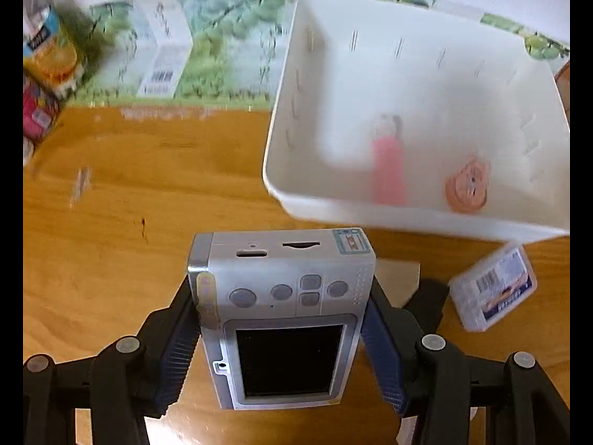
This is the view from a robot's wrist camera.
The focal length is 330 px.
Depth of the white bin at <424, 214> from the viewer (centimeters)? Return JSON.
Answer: {"answer_cm": 22.6}
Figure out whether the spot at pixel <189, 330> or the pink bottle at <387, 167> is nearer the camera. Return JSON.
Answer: {"answer": "spot at pixel <189, 330>"}
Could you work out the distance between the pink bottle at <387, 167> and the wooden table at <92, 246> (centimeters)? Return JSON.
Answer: {"answer_cm": 32.8}
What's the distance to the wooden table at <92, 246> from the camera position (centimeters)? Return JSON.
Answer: {"answer_cm": 30.8}
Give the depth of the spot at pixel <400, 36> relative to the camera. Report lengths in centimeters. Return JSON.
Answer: {"answer_cm": 32.1}
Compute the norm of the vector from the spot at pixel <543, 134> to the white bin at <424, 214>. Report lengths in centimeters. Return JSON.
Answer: {"answer_cm": 21.6}
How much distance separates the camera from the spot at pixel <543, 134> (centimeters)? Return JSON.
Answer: {"answer_cm": 28.0}
